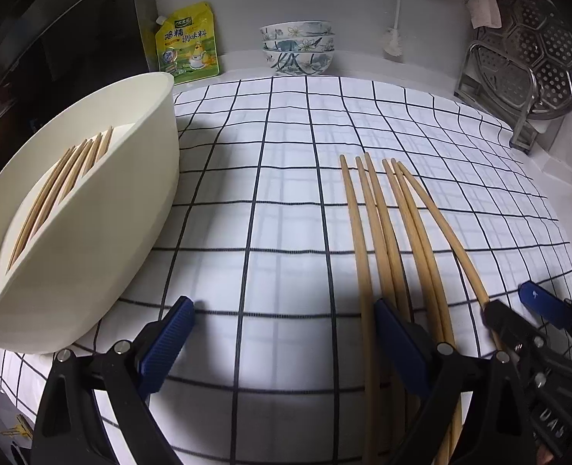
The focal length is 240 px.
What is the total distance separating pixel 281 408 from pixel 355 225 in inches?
4.56

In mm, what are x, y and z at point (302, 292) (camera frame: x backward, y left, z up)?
(-123, -9, -32)

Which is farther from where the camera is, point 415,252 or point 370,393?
point 415,252

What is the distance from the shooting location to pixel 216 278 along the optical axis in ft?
0.417

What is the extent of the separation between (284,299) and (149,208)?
90 millimetres

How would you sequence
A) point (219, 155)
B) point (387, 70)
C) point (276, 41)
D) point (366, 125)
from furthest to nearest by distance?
point (387, 70)
point (276, 41)
point (366, 125)
point (219, 155)

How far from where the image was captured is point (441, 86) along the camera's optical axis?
1.243ft

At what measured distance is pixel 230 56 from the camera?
367 millimetres

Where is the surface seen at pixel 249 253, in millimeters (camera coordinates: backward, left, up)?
(-137, 22, -12)

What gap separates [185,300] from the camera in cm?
10.4

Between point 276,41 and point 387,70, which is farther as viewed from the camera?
point 387,70

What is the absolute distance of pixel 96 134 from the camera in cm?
20.9

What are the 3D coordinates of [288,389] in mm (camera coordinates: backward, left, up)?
(-92, -1, -73)

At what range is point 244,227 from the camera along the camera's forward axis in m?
0.149

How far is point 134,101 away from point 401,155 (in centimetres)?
28.9

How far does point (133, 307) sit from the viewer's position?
0.114 meters

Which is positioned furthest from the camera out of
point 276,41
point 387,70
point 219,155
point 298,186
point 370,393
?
point 387,70

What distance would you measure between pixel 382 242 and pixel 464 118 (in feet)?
0.996

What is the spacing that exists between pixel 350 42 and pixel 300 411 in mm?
546

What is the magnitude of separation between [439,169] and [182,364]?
0.261 metres

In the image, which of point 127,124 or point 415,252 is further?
point 127,124

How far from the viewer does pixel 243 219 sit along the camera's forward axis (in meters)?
0.153

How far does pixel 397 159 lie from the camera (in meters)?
0.197
